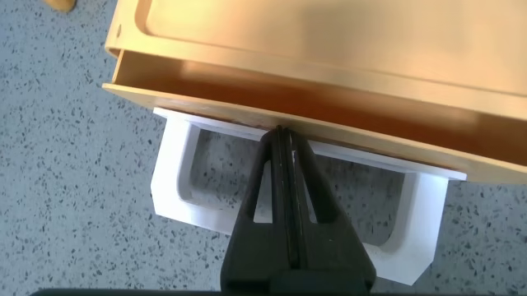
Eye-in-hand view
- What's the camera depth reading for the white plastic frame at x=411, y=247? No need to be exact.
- 127 mm
